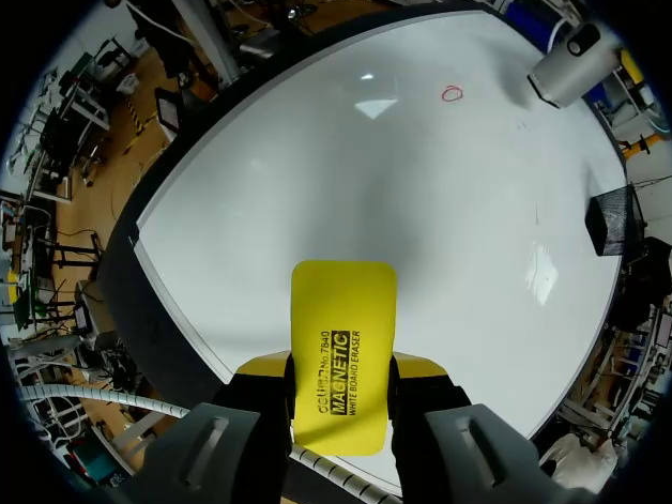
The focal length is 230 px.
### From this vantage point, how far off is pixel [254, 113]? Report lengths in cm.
19.2 centimeters

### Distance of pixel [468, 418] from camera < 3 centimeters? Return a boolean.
false

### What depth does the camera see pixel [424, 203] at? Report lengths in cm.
17.7 centimeters

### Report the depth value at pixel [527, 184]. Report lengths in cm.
17.4 centimeters

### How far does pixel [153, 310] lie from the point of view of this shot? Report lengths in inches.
7.2 inches

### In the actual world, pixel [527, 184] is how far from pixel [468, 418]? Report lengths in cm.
24.8 centimeters

